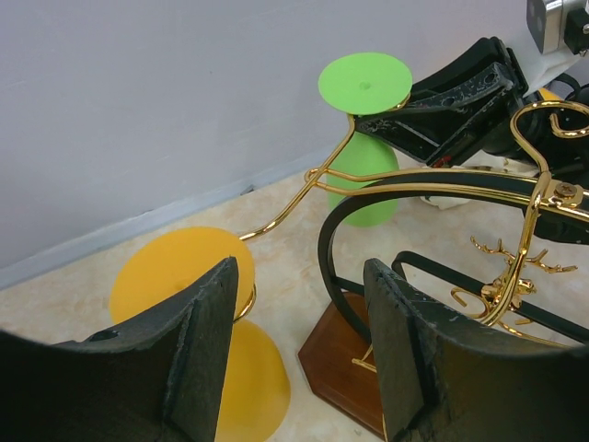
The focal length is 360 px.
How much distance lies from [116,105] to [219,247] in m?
0.327

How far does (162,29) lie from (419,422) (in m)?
0.443

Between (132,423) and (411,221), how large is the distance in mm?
490

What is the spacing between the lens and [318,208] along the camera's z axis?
1.778ft

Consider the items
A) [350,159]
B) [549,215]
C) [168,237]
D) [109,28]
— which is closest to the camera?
[549,215]

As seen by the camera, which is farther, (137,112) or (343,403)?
(137,112)

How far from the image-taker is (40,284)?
0.494m

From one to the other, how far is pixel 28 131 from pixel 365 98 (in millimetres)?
382

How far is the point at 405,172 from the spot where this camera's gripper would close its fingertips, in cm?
9.8

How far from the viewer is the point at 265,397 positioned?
0.903ft

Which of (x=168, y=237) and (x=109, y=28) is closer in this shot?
(x=168, y=237)

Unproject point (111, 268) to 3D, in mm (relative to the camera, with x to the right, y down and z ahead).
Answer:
(-263, 66, 502)

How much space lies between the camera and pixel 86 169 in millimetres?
467

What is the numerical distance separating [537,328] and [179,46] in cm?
52.5

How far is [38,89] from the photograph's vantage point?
382 mm

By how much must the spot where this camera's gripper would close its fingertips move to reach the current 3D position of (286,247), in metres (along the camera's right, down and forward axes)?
(-0.018, 0.016, 0.353)

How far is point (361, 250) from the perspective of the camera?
489 millimetres

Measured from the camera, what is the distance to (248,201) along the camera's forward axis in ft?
1.842

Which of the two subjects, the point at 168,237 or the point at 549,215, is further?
the point at 168,237

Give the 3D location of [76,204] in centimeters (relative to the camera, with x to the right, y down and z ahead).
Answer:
(-31.0, -2.3, 49.7)

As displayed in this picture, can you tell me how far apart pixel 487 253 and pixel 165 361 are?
48.4cm

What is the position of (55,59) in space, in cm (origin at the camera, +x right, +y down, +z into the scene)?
(-25.4, -16.9, 37.0)

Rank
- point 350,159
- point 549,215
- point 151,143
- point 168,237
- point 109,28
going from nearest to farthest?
point 549,215 → point 168,237 → point 350,159 → point 109,28 → point 151,143

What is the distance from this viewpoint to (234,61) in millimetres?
454

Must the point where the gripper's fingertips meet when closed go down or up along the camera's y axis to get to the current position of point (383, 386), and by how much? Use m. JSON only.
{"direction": "down", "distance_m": 0.034}

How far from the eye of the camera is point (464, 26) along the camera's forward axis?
571 millimetres

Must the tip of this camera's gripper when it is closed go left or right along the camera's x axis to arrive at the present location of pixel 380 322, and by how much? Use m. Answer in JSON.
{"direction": "right", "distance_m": 0.026}
